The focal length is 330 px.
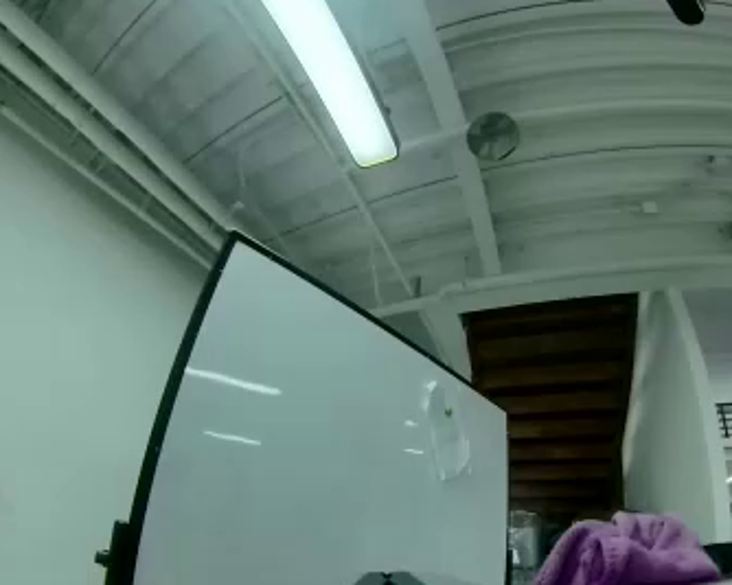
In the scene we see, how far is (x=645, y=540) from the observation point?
0.10 m

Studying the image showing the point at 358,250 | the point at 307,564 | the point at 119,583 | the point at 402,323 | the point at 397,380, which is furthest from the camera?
the point at 402,323

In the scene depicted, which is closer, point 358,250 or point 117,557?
point 117,557

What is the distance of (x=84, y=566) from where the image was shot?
0.90 m

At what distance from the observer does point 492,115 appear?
1.20 m

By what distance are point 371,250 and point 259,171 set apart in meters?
0.83

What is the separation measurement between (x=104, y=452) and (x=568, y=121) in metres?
2.71

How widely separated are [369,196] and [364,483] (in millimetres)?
1666

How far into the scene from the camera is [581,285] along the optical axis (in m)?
1.88

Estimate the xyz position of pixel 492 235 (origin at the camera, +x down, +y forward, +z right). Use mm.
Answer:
(-336, 1832, 681)

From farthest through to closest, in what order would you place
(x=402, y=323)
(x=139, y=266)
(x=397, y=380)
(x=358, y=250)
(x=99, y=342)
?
(x=402, y=323), (x=358, y=250), (x=139, y=266), (x=99, y=342), (x=397, y=380)

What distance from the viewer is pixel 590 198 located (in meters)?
1.72

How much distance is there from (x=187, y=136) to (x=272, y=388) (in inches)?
70.10

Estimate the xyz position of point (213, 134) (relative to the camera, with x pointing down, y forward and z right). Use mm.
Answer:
(-888, 1769, -800)

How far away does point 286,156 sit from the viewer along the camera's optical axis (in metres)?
1.86

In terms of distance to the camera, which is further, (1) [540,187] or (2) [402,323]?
(2) [402,323]

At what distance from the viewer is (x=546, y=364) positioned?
240.3cm

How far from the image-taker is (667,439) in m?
1.54

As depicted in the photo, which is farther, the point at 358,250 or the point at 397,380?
the point at 358,250

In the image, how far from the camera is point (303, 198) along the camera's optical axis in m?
2.06

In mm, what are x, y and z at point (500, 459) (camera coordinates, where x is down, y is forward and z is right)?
(609, 1095, 524)

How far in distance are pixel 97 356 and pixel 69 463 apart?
538 millimetres

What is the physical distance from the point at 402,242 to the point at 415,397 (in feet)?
4.92
